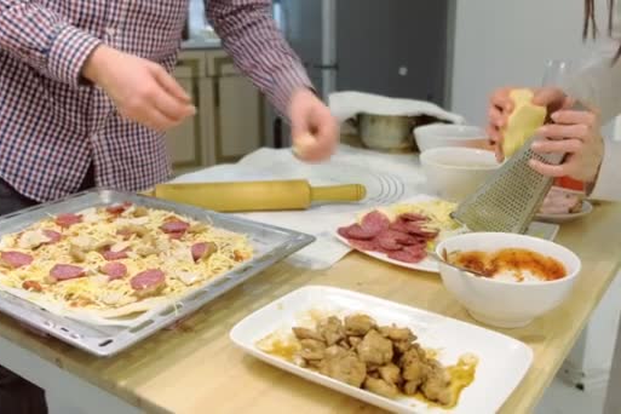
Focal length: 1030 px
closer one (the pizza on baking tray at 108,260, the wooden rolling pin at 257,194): pizza on baking tray
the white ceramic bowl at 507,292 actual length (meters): 0.15
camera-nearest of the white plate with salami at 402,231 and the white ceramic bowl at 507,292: white ceramic bowl
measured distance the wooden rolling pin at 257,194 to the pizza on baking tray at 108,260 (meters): 0.35
